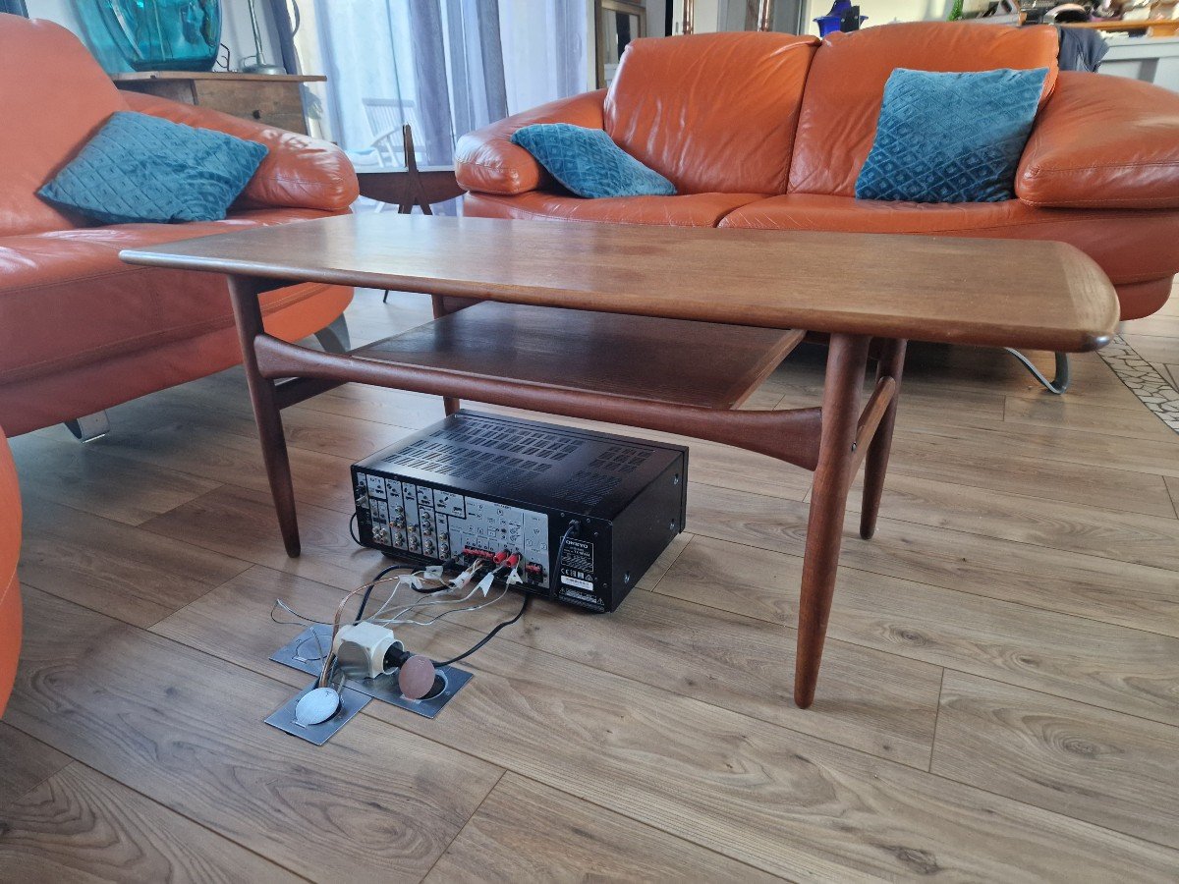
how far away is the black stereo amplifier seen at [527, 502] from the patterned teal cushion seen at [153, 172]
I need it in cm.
Between the patterned teal cushion seen at [153, 172] and the black stereo amplifier seen at [527, 502], the distance is 128.7 centimeters.
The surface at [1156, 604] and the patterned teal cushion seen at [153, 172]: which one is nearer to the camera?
Checking the surface at [1156, 604] against the patterned teal cushion seen at [153, 172], the one with less depth is the surface at [1156, 604].
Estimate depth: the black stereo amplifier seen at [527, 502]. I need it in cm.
From the lens, the black stereo amplifier seen at [527, 502] is about 125.3 centimeters away.
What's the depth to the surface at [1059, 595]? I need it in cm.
Seen from the camera, the surface at [1059, 595] lies at a depth of 132.4 centimeters.
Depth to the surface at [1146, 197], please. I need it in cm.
The surface at [1146, 197] has a depth from the camera of 179.4 centimeters.
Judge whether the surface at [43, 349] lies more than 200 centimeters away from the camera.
no
